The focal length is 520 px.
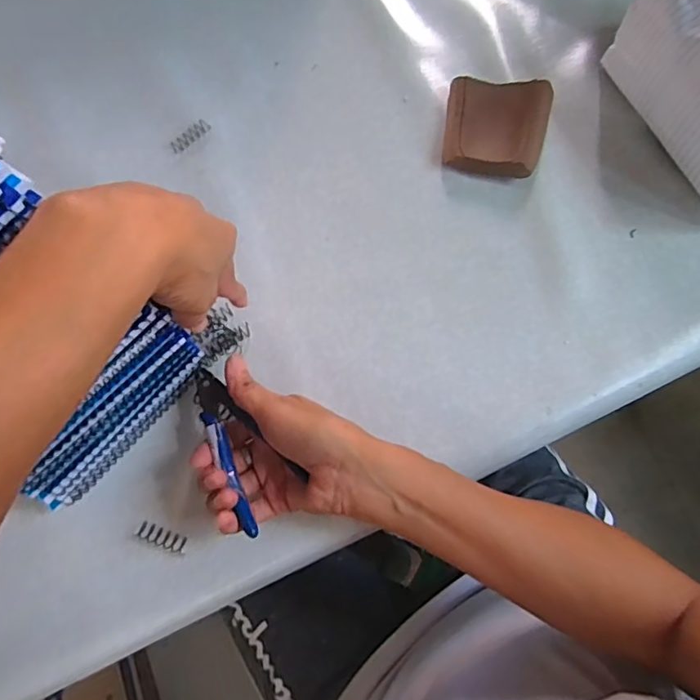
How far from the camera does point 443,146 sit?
1.424 ft

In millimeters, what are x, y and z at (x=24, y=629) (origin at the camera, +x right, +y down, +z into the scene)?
(-213, 184, 390)

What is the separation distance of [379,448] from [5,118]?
0.45 metres

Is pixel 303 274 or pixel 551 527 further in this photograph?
pixel 303 274

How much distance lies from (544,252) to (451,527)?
230 millimetres

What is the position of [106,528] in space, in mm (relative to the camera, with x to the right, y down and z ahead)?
(-167, 123, 397)

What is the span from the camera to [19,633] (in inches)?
15.36

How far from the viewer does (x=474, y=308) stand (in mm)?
403

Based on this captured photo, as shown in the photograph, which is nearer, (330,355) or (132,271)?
(132,271)

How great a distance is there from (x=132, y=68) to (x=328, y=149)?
21.2 centimetres

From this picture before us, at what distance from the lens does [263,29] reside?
0.49 metres

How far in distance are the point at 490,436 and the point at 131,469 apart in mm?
263

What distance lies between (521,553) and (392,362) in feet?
0.52

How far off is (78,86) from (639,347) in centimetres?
55.0

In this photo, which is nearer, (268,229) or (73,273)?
(73,273)

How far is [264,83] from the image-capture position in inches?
18.85

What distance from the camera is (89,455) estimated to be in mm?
370

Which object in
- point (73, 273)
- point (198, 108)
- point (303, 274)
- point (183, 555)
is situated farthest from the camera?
point (198, 108)

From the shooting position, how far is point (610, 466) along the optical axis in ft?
4.04

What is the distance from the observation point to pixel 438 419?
38.4cm

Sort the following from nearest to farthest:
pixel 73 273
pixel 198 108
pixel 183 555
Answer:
pixel 73 273 < pixel 183 555 < pixel 198 108

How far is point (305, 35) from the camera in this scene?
1.582 ft

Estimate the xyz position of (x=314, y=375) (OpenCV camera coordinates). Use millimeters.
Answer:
(-24, 17, 405)
